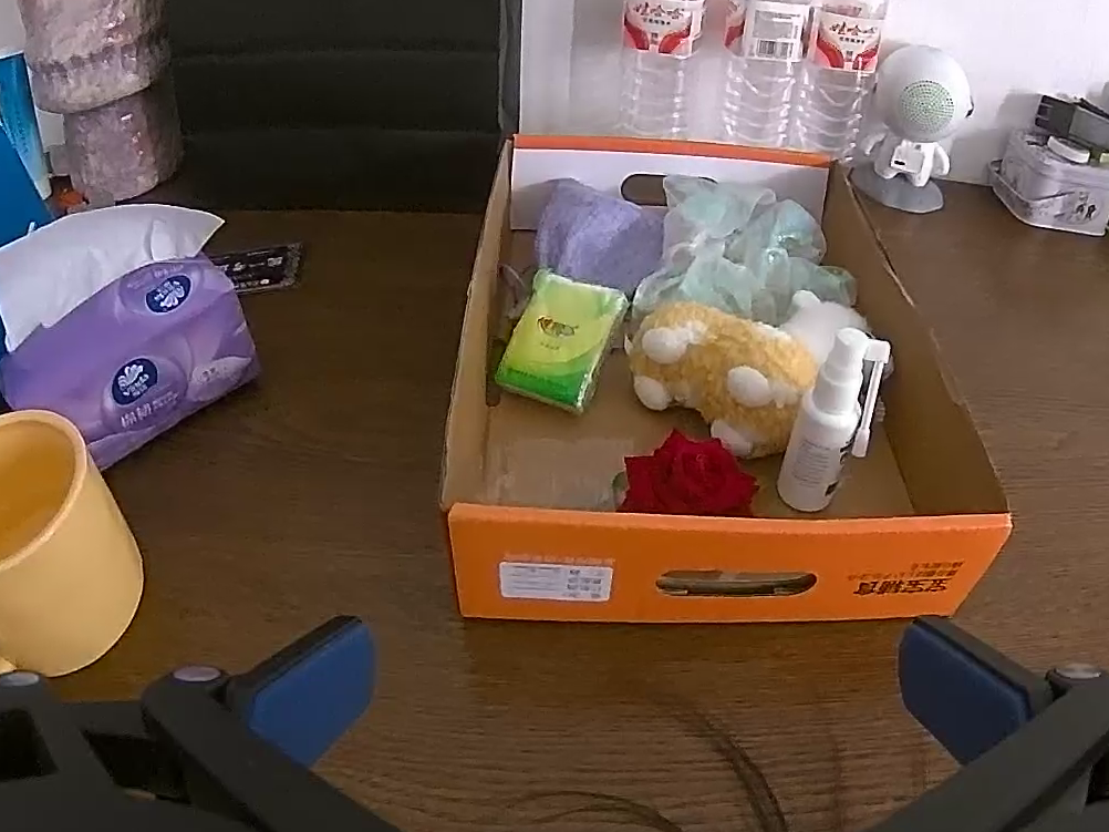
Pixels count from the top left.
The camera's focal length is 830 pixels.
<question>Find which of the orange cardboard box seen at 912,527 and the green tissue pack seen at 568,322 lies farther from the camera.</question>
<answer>Farther: the green tissue pack</answer>
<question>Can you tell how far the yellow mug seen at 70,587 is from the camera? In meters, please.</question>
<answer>Approximately 0.274 m.</answer>
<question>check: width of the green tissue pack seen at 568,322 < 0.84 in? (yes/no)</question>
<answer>No.</answer>
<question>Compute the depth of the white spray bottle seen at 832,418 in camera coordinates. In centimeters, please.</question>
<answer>About 36.3 cm from the camera.</answer>
